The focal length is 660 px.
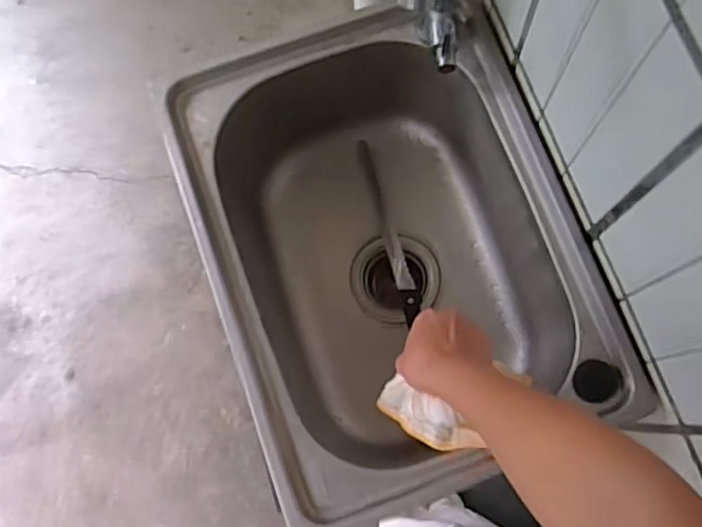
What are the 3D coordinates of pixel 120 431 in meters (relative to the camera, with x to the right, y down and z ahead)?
(-0.459, 0.341, 1.395)

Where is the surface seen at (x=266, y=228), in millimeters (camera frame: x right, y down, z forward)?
(-97, -41, 816)

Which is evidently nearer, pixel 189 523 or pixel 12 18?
pixel 189 523

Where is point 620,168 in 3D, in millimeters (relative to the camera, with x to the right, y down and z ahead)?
(216, -75, 511)

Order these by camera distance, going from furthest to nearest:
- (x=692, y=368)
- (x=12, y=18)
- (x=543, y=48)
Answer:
(x=12, y=18)
(x=543, y=48)
(x=692, y=368)

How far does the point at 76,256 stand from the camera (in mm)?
1503

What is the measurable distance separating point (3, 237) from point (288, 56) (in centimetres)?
106.5

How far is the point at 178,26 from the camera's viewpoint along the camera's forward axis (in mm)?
1639

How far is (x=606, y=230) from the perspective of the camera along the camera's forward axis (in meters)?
0.583

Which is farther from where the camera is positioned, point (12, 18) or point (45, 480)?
point (12, 18)

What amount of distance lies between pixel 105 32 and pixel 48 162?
1.143 ft

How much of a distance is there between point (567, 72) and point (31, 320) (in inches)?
50.08

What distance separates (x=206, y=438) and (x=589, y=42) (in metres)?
1.126

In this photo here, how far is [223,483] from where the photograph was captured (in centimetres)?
135.4

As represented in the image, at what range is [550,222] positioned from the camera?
64.0 cm

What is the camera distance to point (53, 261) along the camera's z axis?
59.39 inches

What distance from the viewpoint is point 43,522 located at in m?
1.371

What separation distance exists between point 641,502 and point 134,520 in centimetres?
127.1

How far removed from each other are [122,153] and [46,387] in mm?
529

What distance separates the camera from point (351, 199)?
2.825 ft

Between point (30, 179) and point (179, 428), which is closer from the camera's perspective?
point (179, 428)

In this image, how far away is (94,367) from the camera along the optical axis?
1434mm

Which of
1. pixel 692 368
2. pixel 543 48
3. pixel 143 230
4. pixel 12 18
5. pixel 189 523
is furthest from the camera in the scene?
pixel 12 18
